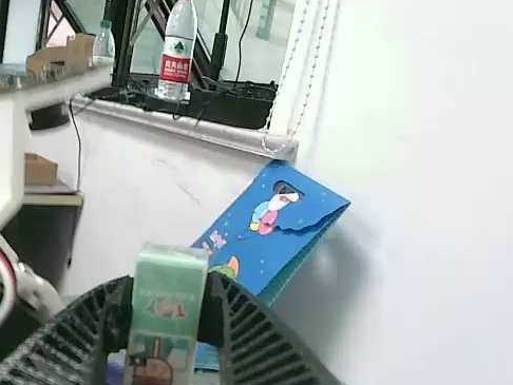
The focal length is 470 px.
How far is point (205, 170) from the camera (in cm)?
84.9
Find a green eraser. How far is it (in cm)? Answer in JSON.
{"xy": [162, 352], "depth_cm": 12.1}
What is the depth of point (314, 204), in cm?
55.8
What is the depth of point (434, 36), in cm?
52.5
